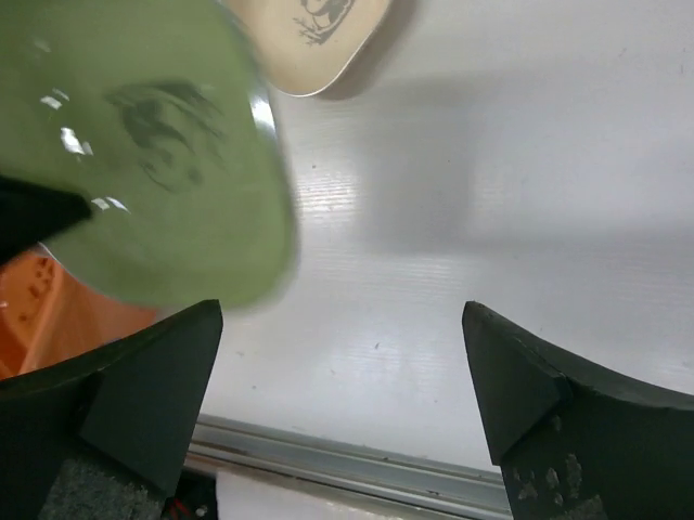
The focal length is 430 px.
What is the projected distance from the fingertips to the pastel-green plate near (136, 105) along the approach direction? Measure in cm. Digits only.

9.4

Sideways, where's the pastel-green plate compared to the fingertips? Measure in cm. Digits only. Use signs: + is right.

-9.5

